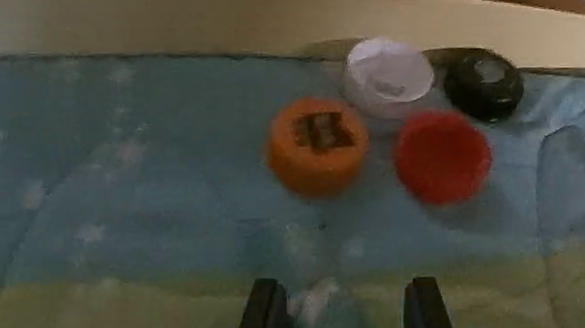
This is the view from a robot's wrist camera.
In camera coordinates, the orange disc at x=319, y=140 has a depth of 0.162 metres.
